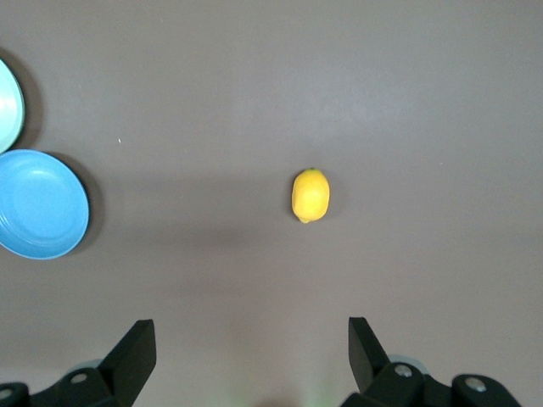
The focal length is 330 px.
Determine the axial distance between the fingertips and the lemon. Round it. Don't use digits. -> Thirty-seven centimetres.
With respect to the gripper, is the lemon located on the left or on the right? -> Right.
